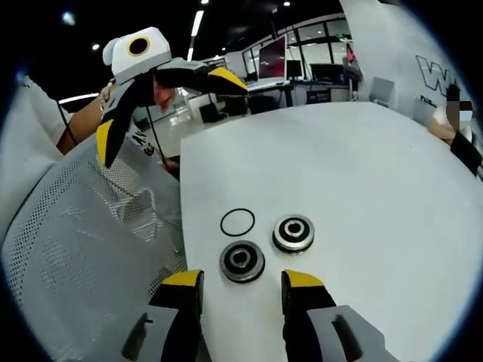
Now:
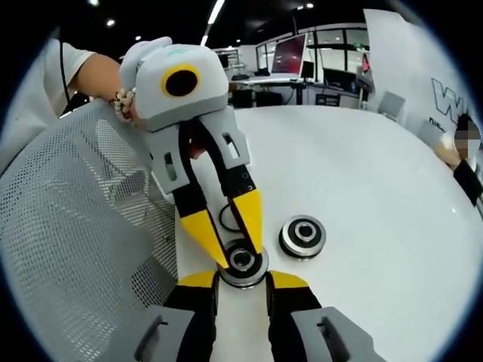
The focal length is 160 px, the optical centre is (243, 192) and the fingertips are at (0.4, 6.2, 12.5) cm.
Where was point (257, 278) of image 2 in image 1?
[254, 273]
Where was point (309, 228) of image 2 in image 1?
[298, 225]
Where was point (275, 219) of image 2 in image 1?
[267, 221]
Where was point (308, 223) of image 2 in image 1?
[296, 221]
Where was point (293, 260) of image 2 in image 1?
[286, 255]
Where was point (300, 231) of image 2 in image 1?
[290, 229]
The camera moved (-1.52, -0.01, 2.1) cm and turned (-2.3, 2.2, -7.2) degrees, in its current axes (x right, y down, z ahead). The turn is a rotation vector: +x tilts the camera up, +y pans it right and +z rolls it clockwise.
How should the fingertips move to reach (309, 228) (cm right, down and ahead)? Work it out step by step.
Same point in image 1: (298, 225)
Lens distortion: too large to triangulate
Depth ≈ 13.4 cm
Right of the camera ≈ 6.1 cm
Down from the camera ≈ 3.3 cm
Offset = (right, down, depth) − fingertips = (6.1, 3.3, 13.4) − (0.4, 6.2, 12.5) = (5.7, -2.9, 0.9) cm
If I closed now, would that point be between the fingertips? no
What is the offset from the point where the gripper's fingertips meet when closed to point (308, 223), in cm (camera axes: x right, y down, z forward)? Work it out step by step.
Same point in image 1: (296, 221)
Lens distortion: too large to triangulate
Depth ≈ 13.8 cm
Right of the camera ≈ 6.0 cm
Down from the camera ≈ 2.8 cm
Offset = (right, down, depth) − fingertips = (6.0, 2.8, 13.8) − (0.4, 6.2, 12.5) = (5.6, -3.4, 1.3) cm
If I closed now, would that point be between the fingertips? no
